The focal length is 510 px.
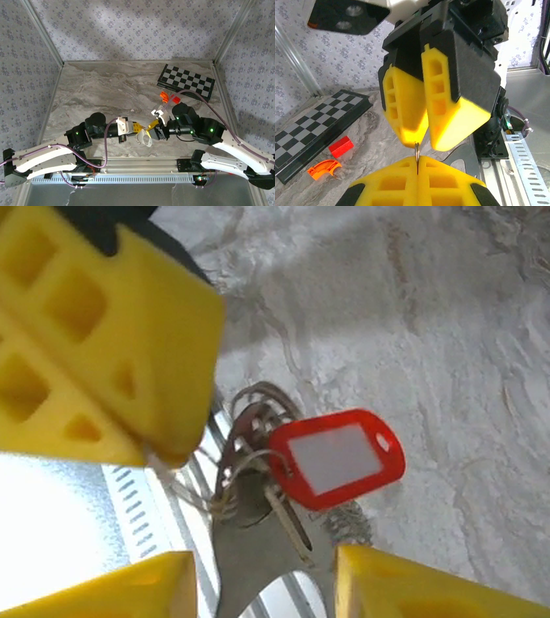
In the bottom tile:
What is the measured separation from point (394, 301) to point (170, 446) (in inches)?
14.52

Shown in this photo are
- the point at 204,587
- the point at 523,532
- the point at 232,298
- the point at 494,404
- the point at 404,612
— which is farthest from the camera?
the point at 232,298

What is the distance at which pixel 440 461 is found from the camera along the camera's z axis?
1.186ft

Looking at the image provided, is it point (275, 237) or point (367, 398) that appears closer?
point (367, 398)

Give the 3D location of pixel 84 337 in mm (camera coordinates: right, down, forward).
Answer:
(-34, -13, 89)

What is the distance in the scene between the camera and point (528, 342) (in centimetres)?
36.9

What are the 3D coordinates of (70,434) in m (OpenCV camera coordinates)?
(-0.036, 0.004, 0.090)

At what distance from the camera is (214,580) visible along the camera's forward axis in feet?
1.288

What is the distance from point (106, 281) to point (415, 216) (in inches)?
16.81

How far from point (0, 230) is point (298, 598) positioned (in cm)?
32.6

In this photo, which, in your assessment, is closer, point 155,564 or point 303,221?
point 155,564

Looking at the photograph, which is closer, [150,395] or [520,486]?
[150,395]

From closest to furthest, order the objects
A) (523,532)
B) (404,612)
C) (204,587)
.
(404,612) < (523,532) < (204,587)

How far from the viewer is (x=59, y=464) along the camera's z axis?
19.85 inches

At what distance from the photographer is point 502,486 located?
13.38 inches

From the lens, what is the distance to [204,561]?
403 millimetres

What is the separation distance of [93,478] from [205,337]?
1.374 feet

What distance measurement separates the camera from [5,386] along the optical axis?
92mm

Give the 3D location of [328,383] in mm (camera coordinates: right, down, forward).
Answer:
(44, -24, 421)

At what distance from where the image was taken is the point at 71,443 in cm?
9.0

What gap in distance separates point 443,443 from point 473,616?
0.307 m

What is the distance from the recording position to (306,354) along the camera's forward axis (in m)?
0.440

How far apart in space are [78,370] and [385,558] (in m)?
0.061
